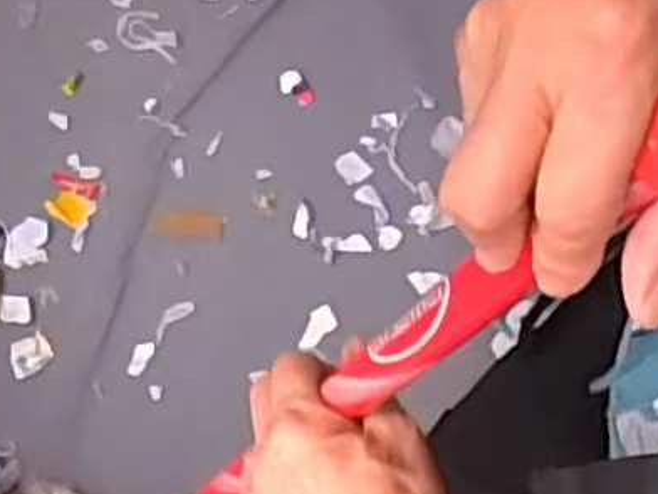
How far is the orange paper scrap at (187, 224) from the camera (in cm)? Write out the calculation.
Endpoints: (151, 226), (224, 224)
Actual size ≈ 9.6 cm
Size in the image = √((224 - 151)² + (226 - 224)²) = 73 px
Focal length ≈ 1110 px
Distance = focal length × actual size / size in the image = 1110 × 9.6 / 73 = 146.0 cm
